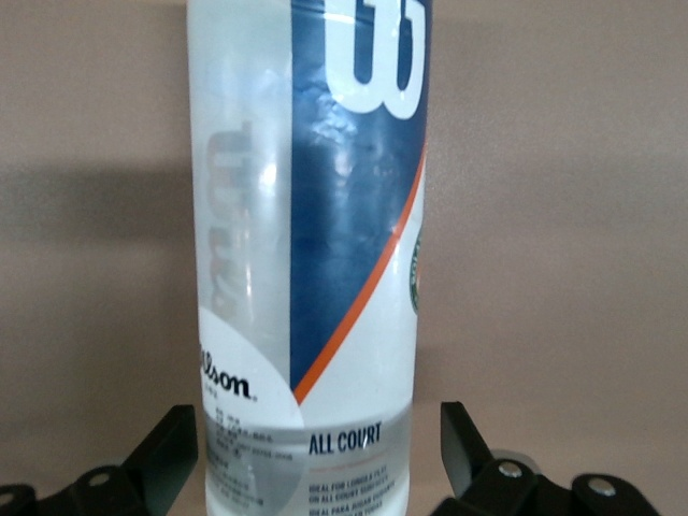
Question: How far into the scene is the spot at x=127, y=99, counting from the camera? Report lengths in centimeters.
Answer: It's roughly 15.5 cm from the lens.

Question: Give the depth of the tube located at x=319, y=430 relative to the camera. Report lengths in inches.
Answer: About 4.5 in from the camera.

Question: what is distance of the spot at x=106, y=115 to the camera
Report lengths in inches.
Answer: The camera is 6.1 in from the spot at x=106, y=115.

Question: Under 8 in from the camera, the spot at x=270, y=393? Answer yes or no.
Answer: Yes

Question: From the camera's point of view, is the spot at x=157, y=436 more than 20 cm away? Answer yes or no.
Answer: No

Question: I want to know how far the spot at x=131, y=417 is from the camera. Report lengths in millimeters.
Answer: That's 178 mm.

